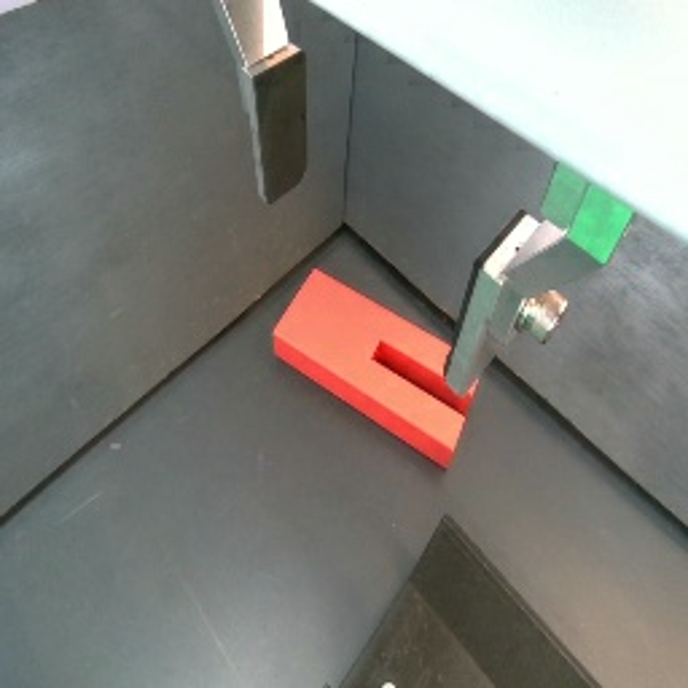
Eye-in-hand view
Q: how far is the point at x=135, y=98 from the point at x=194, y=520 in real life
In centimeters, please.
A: 23.3 centimeters
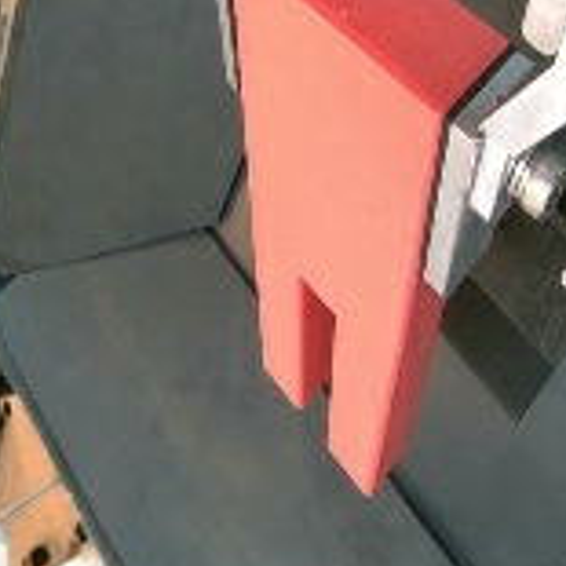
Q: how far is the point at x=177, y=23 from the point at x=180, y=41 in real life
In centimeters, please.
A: 1.2 centimeters
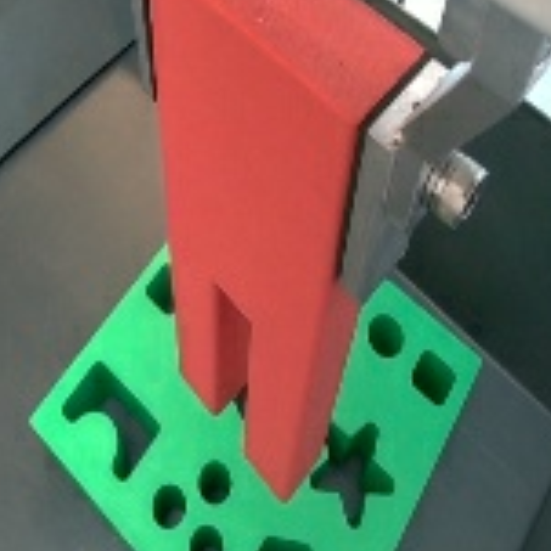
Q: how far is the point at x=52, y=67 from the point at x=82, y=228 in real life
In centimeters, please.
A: 13.6 centimeters
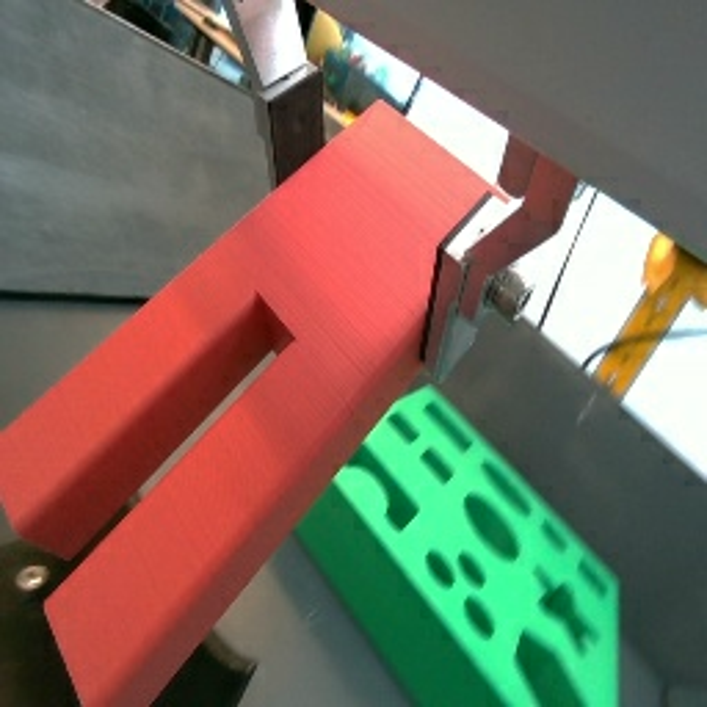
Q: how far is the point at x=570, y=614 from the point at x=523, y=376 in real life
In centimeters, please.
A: 22.1 centimeters
